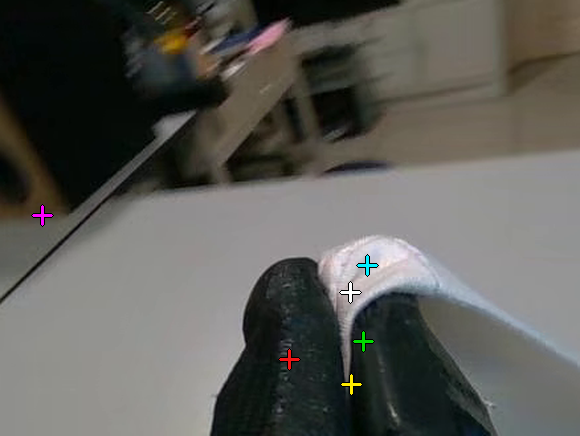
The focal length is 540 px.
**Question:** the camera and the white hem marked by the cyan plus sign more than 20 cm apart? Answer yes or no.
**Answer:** no

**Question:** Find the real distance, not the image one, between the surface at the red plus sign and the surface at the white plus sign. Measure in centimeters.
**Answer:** 2.0 cm

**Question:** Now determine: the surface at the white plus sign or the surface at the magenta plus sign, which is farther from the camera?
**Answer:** the surface at the magenta plus sign

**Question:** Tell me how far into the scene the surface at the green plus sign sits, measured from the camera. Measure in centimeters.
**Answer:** 6.9 cm

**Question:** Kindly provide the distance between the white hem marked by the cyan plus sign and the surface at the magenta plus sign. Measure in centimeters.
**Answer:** 83.3 cm

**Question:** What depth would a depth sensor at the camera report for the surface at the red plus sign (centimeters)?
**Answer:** 6.4 cm

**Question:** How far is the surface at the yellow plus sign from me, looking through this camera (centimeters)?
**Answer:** 6.6 cm

